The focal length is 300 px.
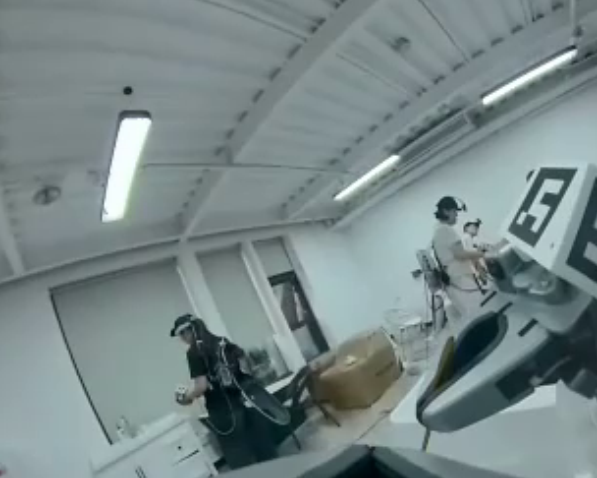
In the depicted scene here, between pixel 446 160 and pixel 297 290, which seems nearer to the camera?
pixel 446 160

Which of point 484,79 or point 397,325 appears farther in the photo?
point 397,325

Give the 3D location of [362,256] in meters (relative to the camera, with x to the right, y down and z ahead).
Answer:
(1.029, 0.271, 4.773)

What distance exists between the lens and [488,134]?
353.5 cm

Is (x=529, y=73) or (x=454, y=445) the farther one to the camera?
(x=529, y=73)

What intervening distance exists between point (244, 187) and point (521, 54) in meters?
3.216

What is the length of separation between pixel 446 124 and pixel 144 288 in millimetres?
4146

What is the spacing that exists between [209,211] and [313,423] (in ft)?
8.966

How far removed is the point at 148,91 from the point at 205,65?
1.236ft

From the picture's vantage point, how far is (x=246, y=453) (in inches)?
75.61

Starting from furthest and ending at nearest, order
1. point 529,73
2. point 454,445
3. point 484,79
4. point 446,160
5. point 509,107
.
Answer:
point 446,160 → point 509,107 → point 484,79 → point 529,73 → point 454,445

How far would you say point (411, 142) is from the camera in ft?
12.561

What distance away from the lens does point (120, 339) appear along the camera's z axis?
293.7 centimetres

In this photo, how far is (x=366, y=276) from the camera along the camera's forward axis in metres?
4.743

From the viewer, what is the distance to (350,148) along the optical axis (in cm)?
366.3

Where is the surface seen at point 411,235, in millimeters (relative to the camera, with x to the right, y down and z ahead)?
(1674, -102, 4266)

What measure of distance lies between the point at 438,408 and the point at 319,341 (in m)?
4.496

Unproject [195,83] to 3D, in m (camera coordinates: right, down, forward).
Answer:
(-0.691, -1.023, 1.940)

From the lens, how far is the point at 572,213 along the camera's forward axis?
111 millimetres

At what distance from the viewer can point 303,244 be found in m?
4.580

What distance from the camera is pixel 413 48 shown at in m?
2.248

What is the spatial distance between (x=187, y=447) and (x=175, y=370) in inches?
35.77

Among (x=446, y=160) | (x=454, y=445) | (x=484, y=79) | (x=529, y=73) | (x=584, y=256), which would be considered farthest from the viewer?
(x=446, y=160)
